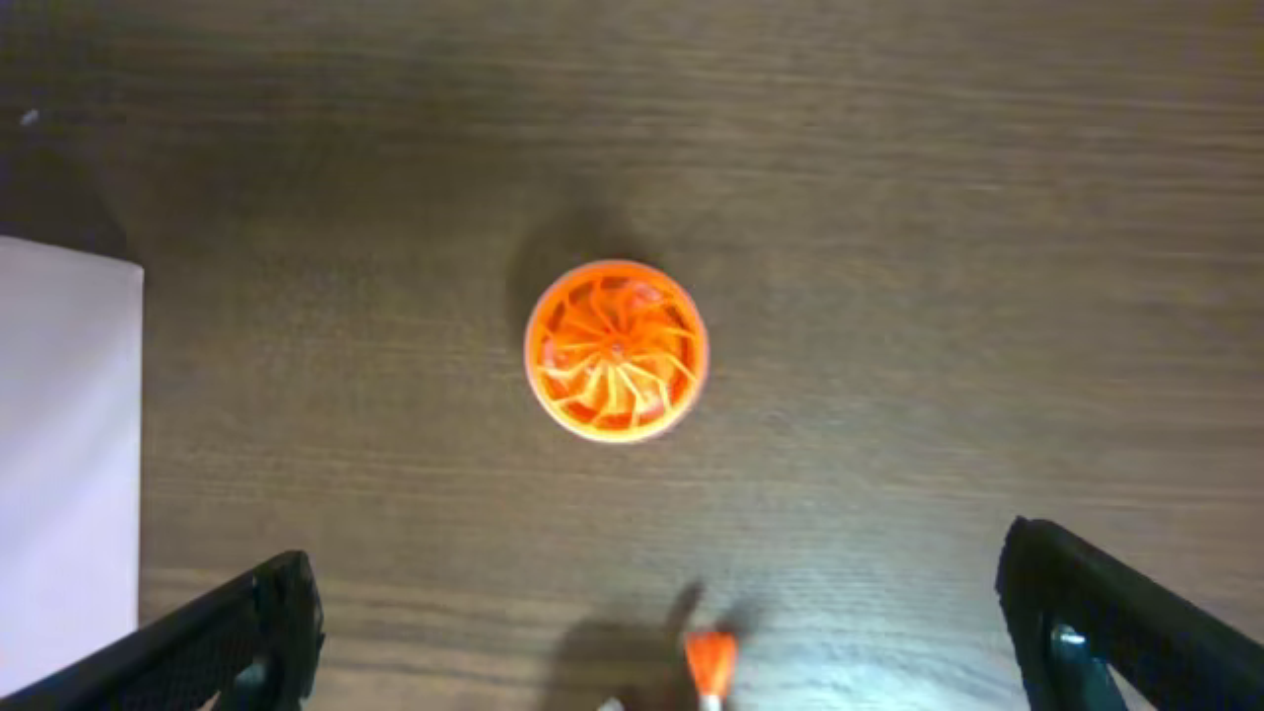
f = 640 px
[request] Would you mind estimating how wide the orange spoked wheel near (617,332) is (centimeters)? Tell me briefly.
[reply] The orange spoked wheel near (617,332): about 5.2 centimeters.
